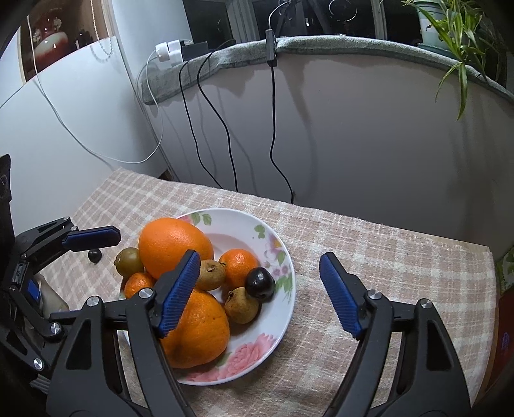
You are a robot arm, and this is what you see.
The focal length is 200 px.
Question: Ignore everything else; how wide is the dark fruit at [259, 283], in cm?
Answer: 2.4 cm

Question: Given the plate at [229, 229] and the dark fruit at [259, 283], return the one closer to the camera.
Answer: The dark fruit

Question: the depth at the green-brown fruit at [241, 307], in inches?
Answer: 5.3 in

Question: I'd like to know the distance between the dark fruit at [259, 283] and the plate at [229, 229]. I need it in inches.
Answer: 3.1 in

